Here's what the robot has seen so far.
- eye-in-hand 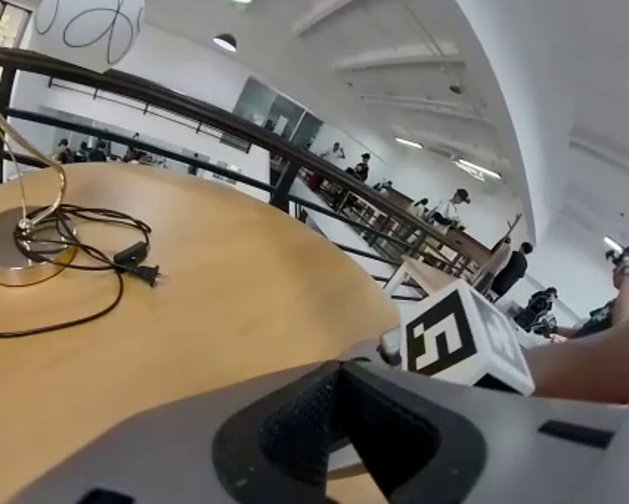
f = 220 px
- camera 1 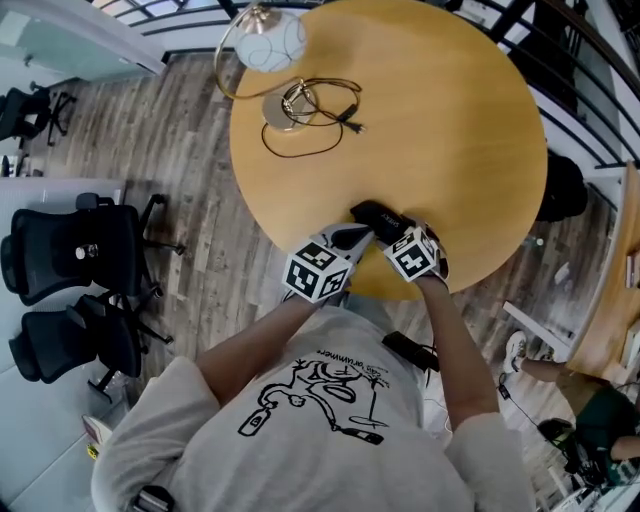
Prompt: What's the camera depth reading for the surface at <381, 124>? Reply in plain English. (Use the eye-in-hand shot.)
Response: It's about 5.66 metres away.

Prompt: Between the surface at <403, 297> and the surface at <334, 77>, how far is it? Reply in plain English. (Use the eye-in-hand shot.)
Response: Somewhere around 5.97 metres.

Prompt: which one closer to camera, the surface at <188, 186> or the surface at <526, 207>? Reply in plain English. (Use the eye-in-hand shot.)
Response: The surface at <188, 186>, it seems.

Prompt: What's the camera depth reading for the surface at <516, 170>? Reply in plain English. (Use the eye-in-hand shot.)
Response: Approximately 1.97 metres.

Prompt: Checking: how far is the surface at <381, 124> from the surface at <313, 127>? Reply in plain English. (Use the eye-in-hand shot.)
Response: That's roughly 1.92 metres.

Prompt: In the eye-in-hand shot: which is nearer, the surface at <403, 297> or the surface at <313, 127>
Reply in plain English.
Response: the surface at <403, 297>

